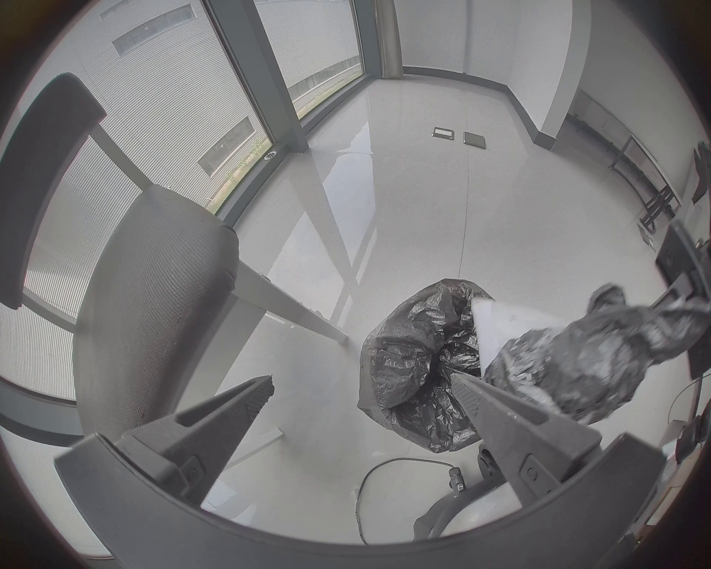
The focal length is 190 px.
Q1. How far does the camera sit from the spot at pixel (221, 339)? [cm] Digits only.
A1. 13.6

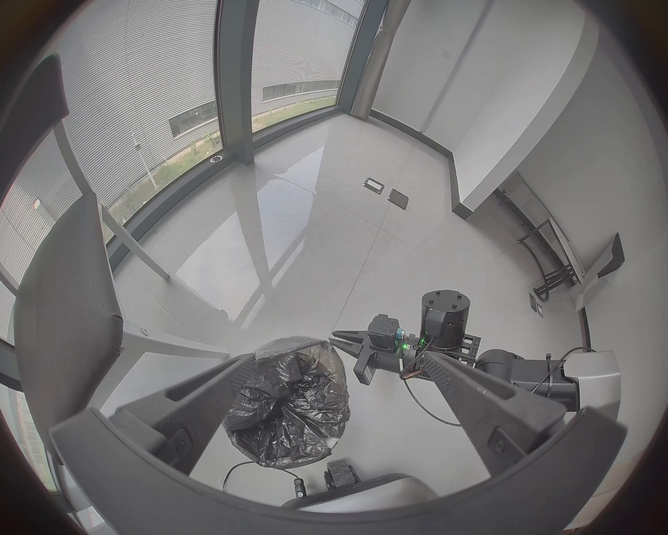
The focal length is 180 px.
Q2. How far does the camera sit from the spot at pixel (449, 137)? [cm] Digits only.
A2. 158.1

